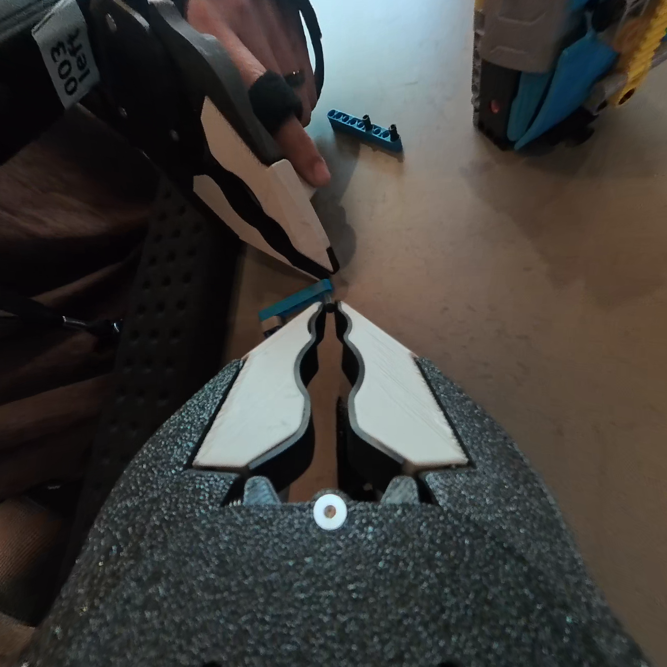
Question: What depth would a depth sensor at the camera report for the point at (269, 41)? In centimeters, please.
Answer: About 15.6 centimetres

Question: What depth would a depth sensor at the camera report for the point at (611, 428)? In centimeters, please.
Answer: About 11.4 centimetres

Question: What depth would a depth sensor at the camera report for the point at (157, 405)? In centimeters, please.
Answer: About 19.1 centimetres

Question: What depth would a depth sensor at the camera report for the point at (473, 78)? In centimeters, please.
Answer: About 15.0 centimetres

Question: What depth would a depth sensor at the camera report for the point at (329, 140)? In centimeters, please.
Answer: About 21.8 centimetres

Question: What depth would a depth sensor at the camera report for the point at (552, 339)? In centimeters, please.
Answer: About 12.9 centimetres

